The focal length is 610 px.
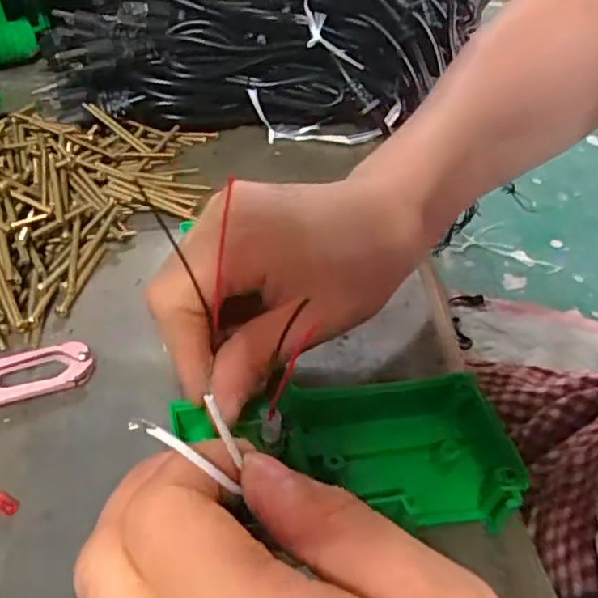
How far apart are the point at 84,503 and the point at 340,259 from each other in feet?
0.412

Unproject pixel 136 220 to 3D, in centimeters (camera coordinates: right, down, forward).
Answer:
(-9.6, -4.7, 34.2)

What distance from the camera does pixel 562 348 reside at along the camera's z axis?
1401 mm

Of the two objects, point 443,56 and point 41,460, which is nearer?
point 41,460

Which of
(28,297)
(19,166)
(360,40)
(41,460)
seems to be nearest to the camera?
(41,460)

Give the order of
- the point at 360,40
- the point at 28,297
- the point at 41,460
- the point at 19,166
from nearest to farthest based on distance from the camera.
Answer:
the point at 41,460 → the point at 28,297 → the point at 19,166 → the point at 360,40

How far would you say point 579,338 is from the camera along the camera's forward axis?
1.427 metres

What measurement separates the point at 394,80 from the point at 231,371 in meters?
0.386

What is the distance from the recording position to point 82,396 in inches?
9.87

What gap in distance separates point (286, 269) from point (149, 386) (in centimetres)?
9.5

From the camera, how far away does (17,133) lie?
0.350 metres

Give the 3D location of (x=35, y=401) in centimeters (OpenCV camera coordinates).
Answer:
(-10.9, 4.1, 24.5)

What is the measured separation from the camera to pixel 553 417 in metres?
0.417

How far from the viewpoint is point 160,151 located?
39.5 cm

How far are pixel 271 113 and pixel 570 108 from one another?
20.8 cm

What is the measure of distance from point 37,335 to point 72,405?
0.141ft

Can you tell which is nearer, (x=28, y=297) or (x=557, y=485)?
(x=28, y=297)

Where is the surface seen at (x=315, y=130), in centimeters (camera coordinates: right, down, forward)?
(1.1, -12.7, 44.3)

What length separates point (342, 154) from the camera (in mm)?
432

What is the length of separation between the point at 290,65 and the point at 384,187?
0.251 m

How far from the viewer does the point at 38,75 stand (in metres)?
0.478

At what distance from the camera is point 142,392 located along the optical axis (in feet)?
0.841
